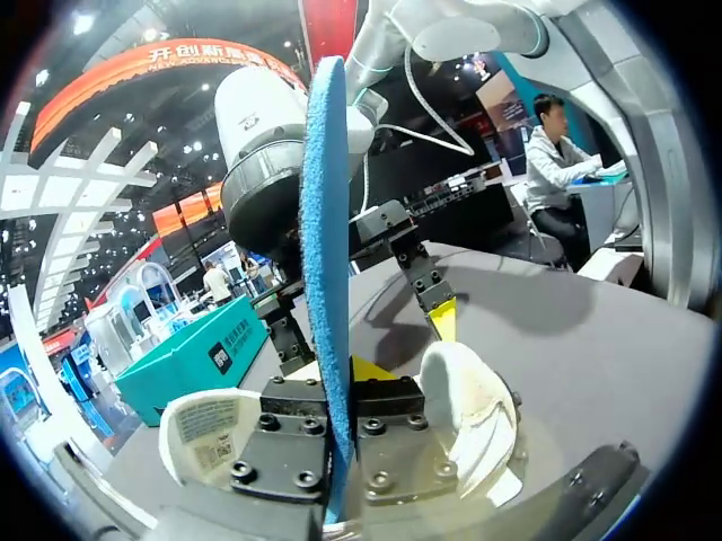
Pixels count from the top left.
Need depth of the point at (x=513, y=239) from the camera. 210.2 centimeters
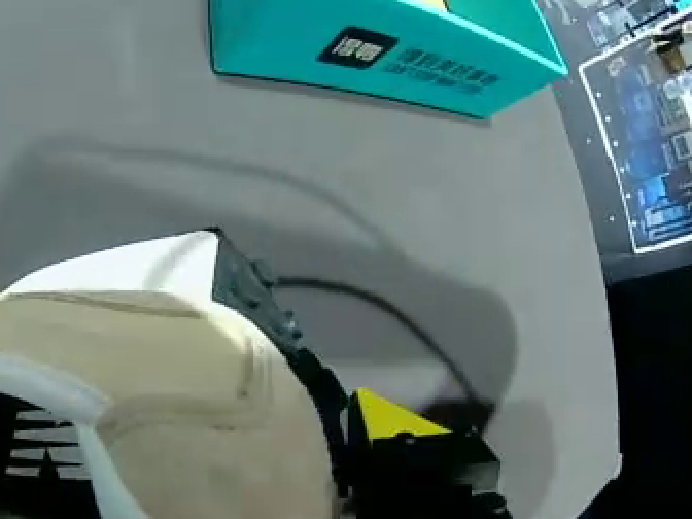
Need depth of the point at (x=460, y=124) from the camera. 51.1 centimeters
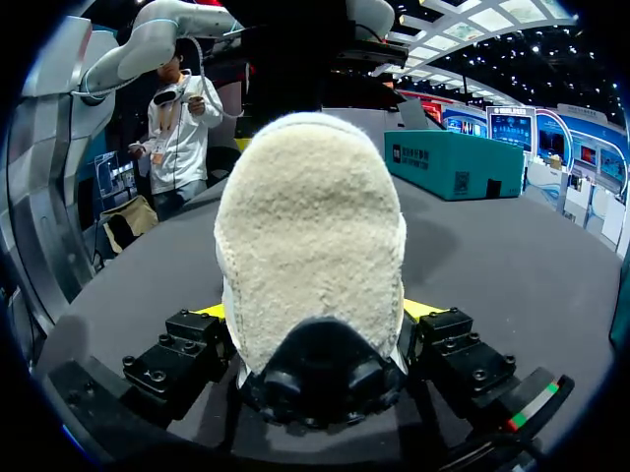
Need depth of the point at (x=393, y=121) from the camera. 233.3 centimeters
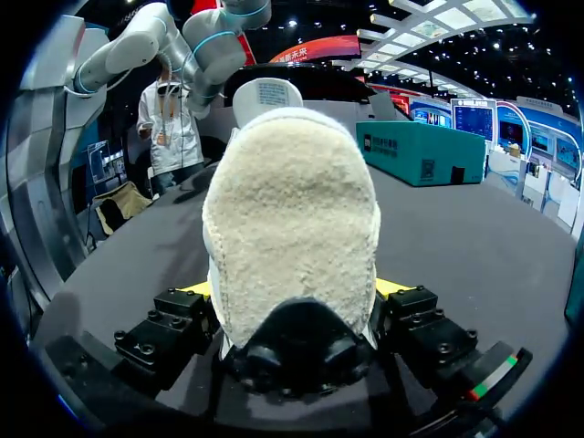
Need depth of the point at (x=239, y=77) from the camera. 211.4 centimeters
